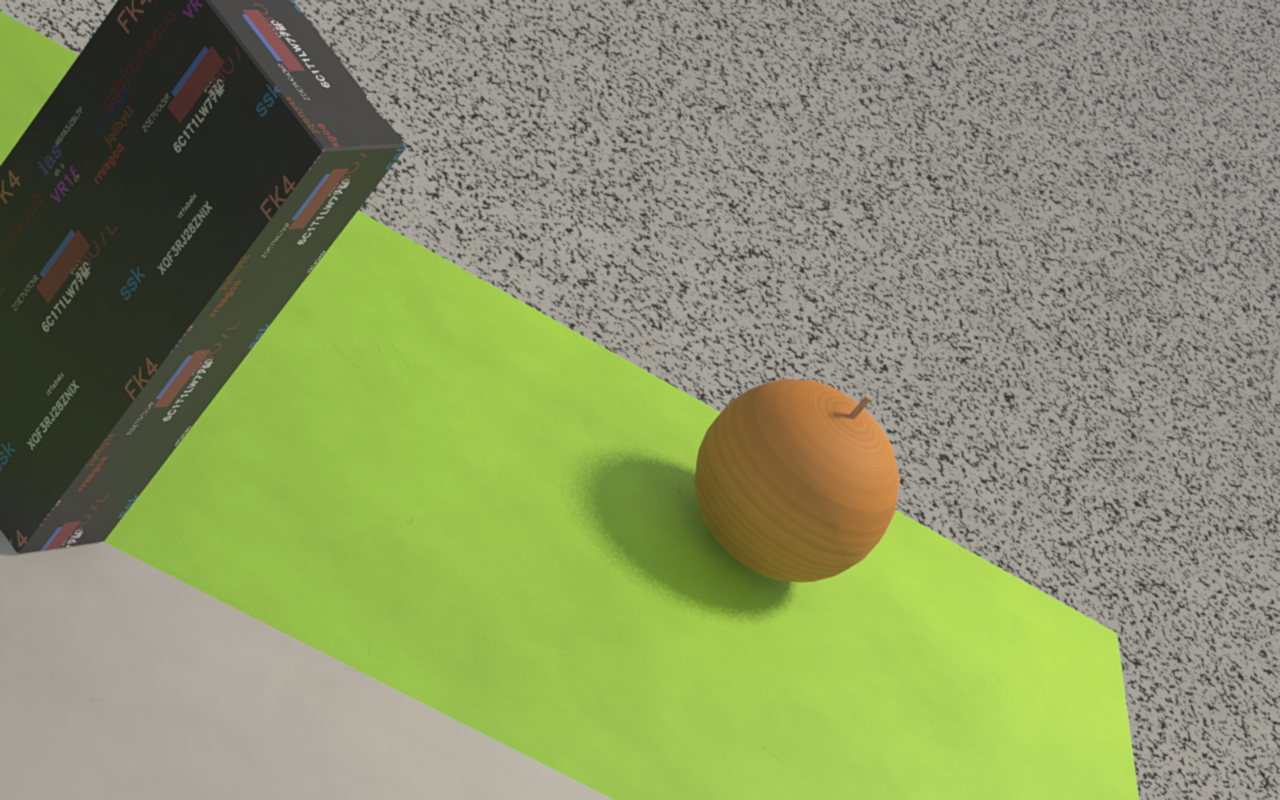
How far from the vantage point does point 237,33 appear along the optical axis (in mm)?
1329

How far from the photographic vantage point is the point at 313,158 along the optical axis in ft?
4.31

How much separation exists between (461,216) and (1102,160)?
0.88 meters

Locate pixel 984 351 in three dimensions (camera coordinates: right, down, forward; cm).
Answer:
(26.3, -3.7, 353.2)

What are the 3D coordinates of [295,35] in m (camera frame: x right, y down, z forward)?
(-0.100, -0.106, 1.349)

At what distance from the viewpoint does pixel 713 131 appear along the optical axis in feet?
11.56

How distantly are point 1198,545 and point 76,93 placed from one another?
7.334ft

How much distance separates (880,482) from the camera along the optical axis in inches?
63.66

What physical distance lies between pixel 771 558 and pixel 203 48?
0.36 metres

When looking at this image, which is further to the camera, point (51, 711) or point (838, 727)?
point (838, 727)

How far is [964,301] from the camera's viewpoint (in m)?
3.57

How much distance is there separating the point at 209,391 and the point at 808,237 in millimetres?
2124

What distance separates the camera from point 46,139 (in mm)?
1375

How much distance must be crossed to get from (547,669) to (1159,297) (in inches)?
91.18

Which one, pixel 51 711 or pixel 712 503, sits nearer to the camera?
pixel 51 711

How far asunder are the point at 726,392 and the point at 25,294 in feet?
6.17

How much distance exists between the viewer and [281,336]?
157.1cm

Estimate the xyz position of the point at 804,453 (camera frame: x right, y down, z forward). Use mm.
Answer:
(57, 19, 1604)

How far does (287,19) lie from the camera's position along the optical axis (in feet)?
4.44

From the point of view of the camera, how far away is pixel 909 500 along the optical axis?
329.6cm
